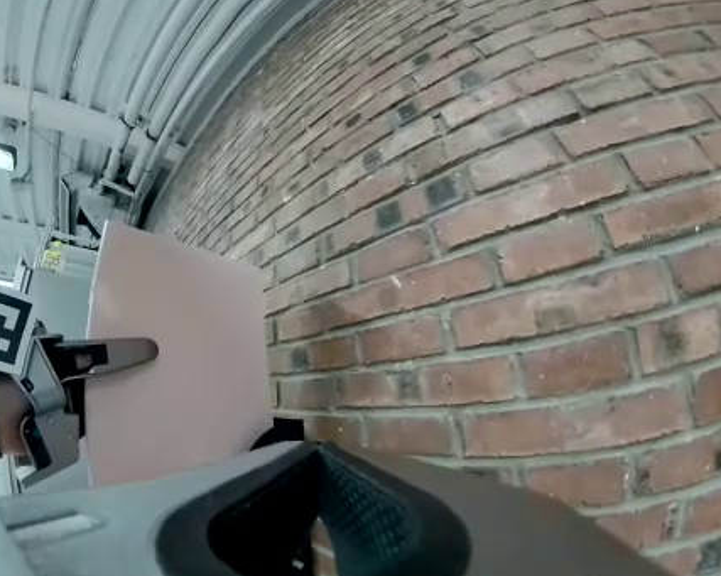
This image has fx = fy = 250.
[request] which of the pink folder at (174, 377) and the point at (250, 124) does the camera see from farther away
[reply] point at (250, 124)
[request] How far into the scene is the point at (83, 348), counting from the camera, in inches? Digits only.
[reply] 5.4
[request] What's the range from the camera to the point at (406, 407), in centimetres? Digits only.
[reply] 29.4
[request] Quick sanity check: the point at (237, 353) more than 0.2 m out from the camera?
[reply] yes
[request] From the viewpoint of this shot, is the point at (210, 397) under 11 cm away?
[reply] no
